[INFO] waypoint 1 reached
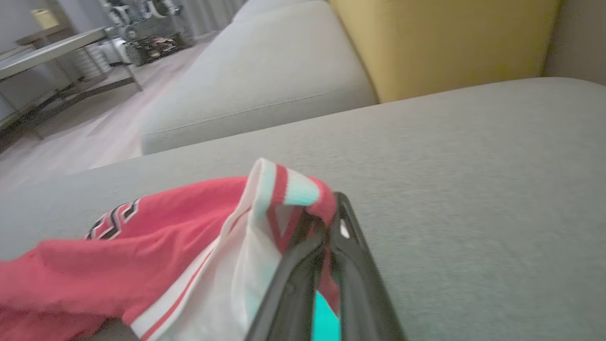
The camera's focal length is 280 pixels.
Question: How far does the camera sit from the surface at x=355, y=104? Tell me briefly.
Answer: Somewhere near 24.1 in.

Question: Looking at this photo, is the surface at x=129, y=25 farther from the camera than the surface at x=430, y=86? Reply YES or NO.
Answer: YES.

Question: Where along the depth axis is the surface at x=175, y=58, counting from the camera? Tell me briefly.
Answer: 112.6 in from the camera.

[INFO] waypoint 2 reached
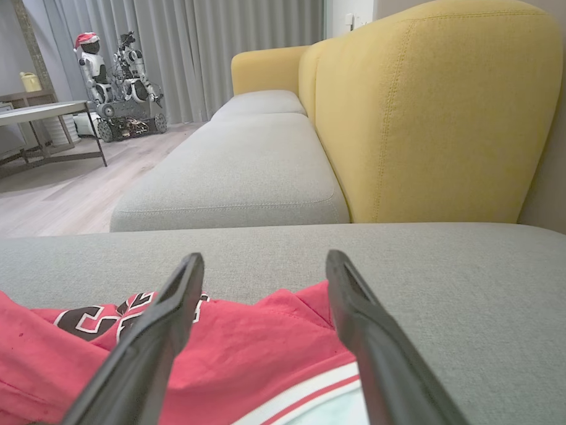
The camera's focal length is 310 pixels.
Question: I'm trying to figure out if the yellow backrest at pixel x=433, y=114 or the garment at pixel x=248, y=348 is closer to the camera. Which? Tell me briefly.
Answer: It's the garment.

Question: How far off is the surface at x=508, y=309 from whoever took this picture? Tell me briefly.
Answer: I'd estimate 11.8 in.

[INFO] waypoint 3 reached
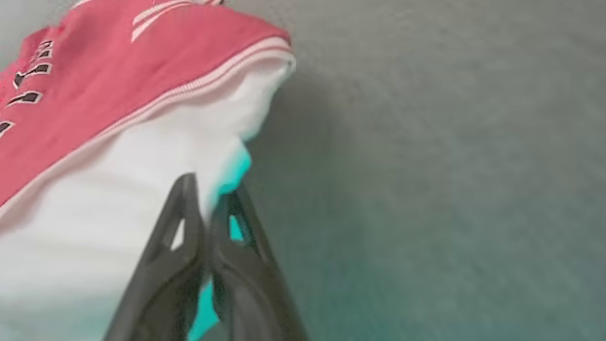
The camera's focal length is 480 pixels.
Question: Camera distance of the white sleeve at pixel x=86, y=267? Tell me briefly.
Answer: Close to 4.7 in.

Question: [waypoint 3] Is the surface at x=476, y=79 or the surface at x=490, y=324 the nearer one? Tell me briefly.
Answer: That would be the surface at x=490, y=324.

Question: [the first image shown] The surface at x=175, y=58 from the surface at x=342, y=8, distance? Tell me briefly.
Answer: The distance is about 92.1 in.

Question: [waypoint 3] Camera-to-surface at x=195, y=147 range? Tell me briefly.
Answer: The surface at x=195, y=147 sits about 5.4 in away.

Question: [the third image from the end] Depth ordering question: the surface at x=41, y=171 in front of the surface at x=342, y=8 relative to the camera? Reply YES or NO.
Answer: NO.

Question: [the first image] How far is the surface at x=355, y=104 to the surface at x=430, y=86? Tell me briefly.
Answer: Estimated: 6.1 in.

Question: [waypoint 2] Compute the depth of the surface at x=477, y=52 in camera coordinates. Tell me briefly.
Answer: It's 19.3 in away.

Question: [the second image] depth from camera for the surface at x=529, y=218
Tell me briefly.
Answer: It's 23.9 in away.

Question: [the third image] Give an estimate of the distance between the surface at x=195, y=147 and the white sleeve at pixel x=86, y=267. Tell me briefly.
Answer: Around 1.8 in, point to point.

